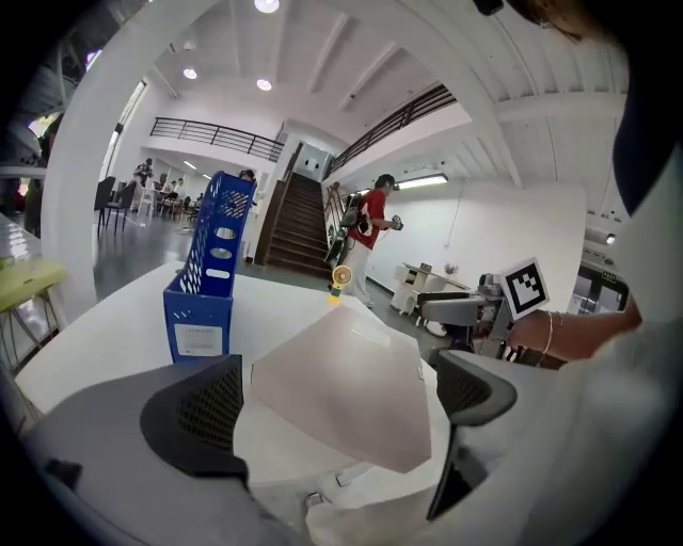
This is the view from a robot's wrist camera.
Q: How much extra distance from the camera does the spot at pixel [412, 321] have compared with the spot at pixel [326, 390]? Answer in centimeters.
A: 206
Q: How much extra distance from the camera does the spot at pixel [238, 140] have compared with the spot at pixel [320, 369]? Answer in centimeters.
A: 382
Q: How much extra distance from the camera does the spot at pixel [294, 221] have compared with the spot at pixel [370, 195]? Answer in centimeters.
A: 195
Q: How far does the camera sit from the spot at pixel [279, 288]? Answer in centimeters.
A: 58
